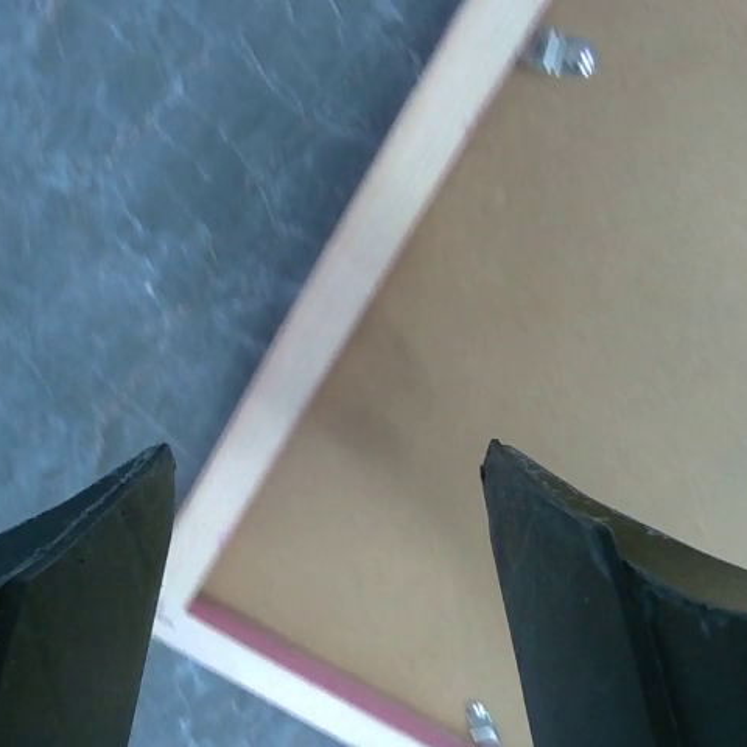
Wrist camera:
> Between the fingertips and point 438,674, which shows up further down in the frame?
point 438,674
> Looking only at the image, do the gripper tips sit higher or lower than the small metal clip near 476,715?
higher
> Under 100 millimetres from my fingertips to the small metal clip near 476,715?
no
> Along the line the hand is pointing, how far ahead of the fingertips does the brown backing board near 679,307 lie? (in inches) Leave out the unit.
1.6
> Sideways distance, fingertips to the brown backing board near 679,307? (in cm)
8.8 to the right
